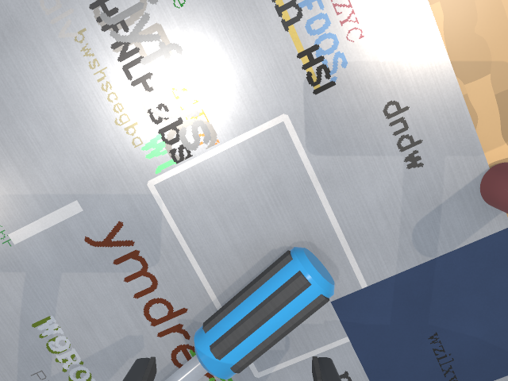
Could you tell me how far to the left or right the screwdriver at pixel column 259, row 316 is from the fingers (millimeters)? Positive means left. -10
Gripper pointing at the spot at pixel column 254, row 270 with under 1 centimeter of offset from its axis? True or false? False
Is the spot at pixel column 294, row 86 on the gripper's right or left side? right
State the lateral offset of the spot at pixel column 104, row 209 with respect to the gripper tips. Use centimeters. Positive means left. 6.3
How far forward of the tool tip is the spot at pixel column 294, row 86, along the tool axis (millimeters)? 37
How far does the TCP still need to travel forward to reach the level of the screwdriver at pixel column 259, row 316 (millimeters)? 7
